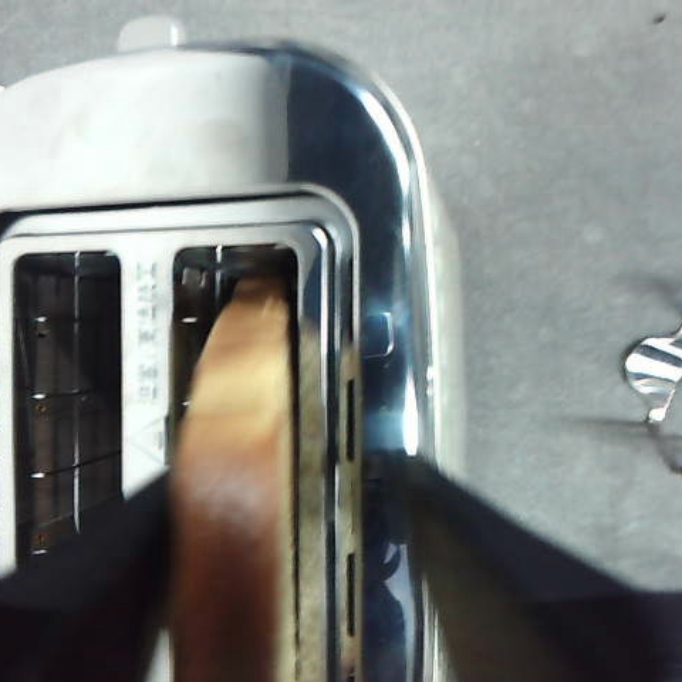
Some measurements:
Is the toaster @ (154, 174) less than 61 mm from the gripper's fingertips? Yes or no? no
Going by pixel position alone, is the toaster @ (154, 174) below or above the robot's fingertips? above
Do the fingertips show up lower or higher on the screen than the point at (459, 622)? higher
